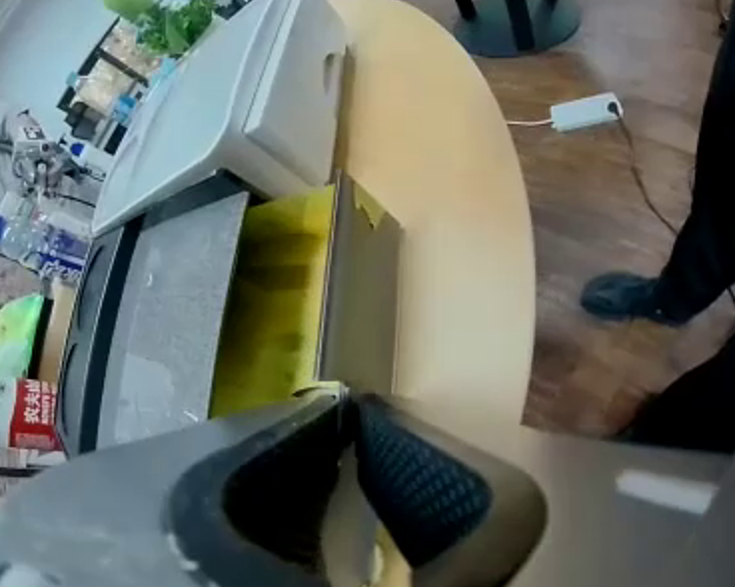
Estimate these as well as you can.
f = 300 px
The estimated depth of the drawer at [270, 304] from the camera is 0.141 metres.
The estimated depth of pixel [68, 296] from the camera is 0.309 metres.
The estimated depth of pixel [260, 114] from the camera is 0.125 metres.
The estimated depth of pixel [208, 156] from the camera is 0.124 metres.
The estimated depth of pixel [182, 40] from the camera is 0.250 metres.
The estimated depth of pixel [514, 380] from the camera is 0.114 metres.
